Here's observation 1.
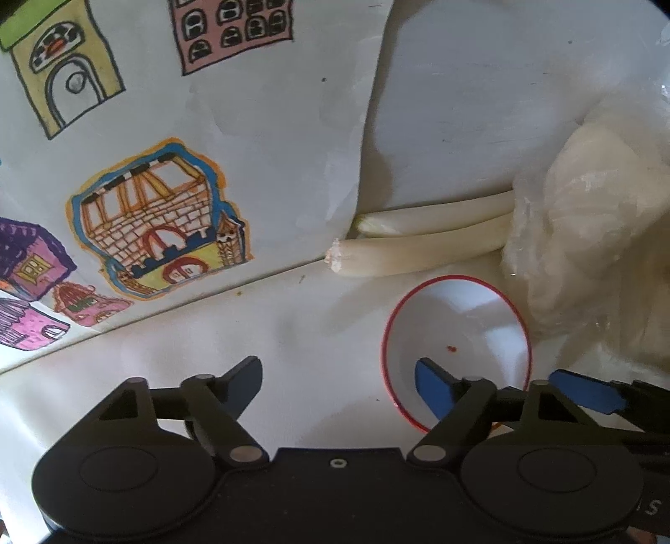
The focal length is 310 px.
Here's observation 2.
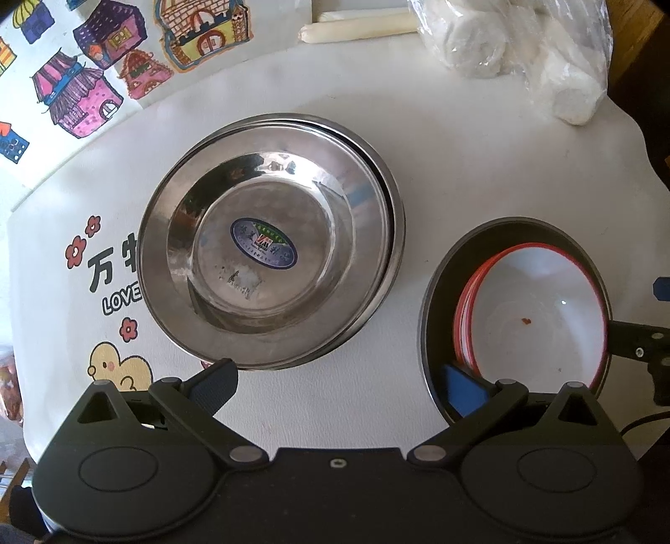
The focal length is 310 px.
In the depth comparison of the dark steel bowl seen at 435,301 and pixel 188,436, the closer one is pixel 188,436.
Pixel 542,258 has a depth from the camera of 5.5 in.
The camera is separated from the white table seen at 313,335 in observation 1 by 7.4 in.
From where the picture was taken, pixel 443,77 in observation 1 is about 4.1 in away.
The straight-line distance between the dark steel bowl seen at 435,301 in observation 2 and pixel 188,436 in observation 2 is 4.6 in.
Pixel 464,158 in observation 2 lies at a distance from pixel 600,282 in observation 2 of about 5.3 in.
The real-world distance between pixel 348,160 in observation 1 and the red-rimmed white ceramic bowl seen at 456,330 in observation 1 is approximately 4.8 in.
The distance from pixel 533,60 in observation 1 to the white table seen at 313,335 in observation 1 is 7.8 in.
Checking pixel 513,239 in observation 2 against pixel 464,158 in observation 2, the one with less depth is pixel 513,239 in observation 2.
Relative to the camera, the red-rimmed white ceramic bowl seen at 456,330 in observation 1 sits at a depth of 7.4 in.
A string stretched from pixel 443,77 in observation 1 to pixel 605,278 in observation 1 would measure 5.0 in.
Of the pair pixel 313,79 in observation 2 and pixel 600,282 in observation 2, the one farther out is pixel 313,79 in observation 2.
